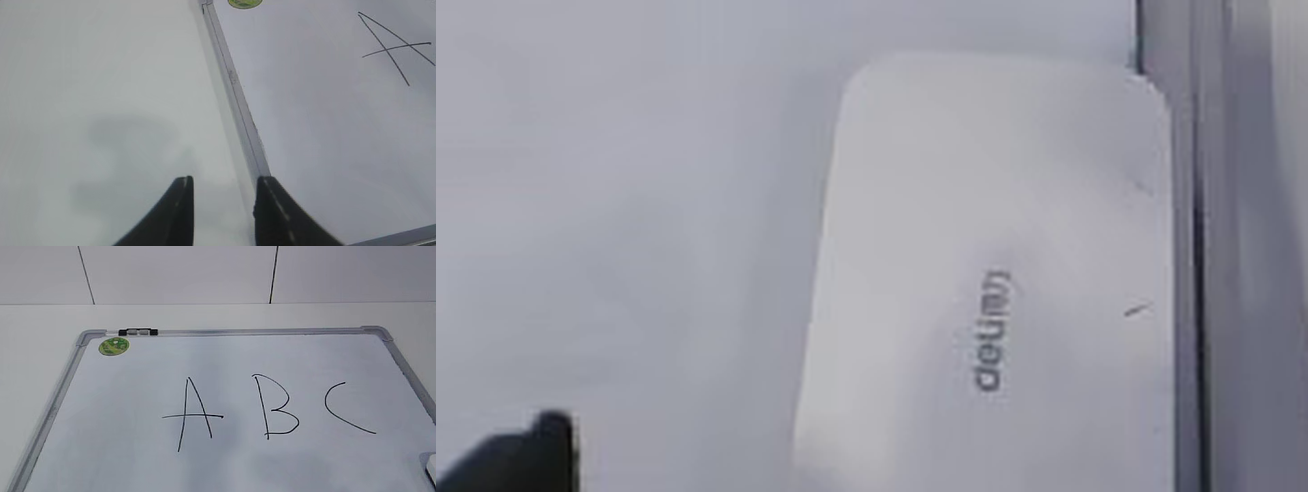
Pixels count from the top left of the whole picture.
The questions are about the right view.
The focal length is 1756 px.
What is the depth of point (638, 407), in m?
0.320
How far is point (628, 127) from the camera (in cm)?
35.4
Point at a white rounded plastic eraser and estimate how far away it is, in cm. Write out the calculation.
Pixel: (976, 421)
Endpoints: (796, 402), (1173, 429)
Apparent size = √((1173 − 796)² + (429 − 402)²) = 378 px
Physical size ≈ 6.1 cm
Distance = focal length × physical size / apparent size = 1756 × 6.1 / 378 = 28.3 cm
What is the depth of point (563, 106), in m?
0.356
